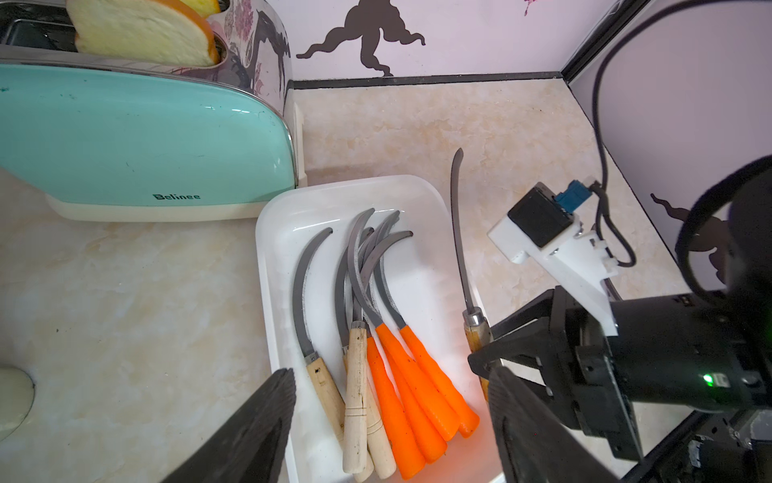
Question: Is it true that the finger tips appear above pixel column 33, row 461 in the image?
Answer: Yes

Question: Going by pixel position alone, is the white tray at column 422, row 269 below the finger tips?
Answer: No

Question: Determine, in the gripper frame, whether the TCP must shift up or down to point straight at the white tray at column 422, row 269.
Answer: Down

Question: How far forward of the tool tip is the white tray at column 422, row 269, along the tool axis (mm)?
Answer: 282 mm

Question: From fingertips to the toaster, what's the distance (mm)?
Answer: 276 mm

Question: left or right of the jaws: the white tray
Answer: Right

